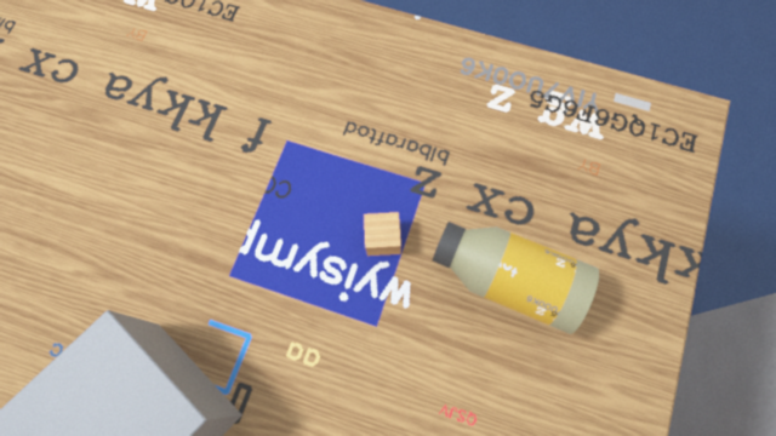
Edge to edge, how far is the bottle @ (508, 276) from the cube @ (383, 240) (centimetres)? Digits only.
2.4
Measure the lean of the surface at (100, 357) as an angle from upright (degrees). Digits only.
90
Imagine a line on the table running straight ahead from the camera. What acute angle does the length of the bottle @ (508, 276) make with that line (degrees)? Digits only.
62
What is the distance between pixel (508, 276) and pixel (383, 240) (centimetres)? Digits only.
8.8
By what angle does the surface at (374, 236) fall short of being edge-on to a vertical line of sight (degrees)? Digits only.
90
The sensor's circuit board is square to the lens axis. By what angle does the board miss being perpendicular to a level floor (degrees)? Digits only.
73
